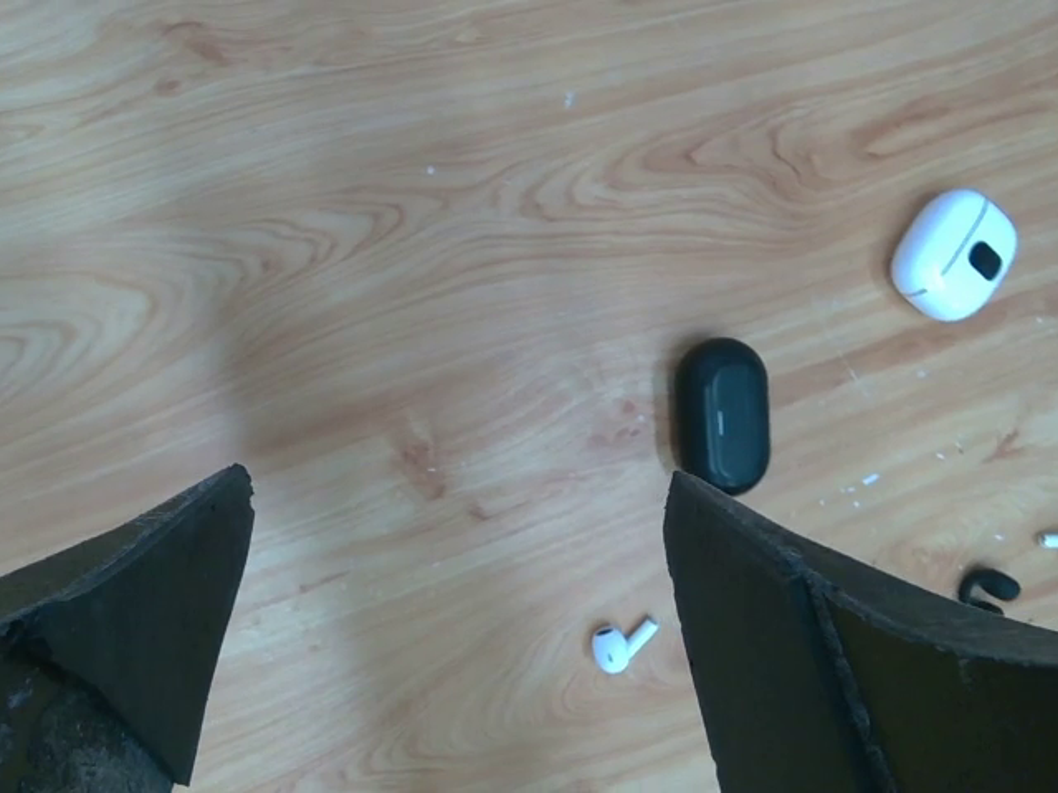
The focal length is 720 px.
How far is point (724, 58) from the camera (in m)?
0.302
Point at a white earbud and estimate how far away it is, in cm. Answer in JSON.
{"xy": [612, 648], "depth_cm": 30.4}
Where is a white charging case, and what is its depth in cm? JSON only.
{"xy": [957, 246], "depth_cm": 30.2}
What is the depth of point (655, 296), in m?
0.305
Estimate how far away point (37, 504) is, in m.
0.268
